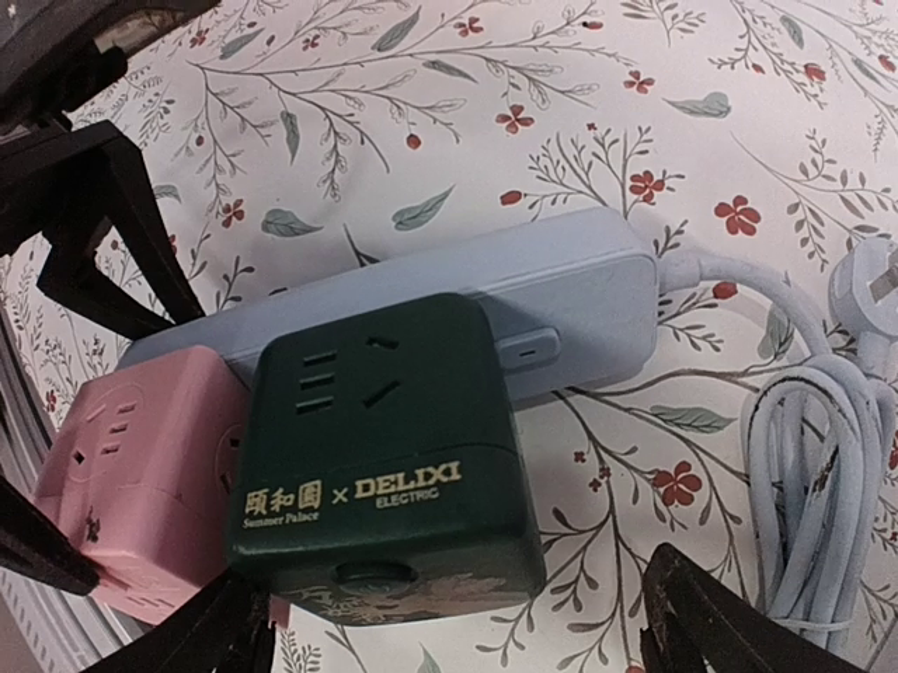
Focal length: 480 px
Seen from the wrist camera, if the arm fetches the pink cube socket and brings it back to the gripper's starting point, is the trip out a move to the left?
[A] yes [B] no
A
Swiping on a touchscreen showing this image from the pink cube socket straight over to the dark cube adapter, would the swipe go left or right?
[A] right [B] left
A
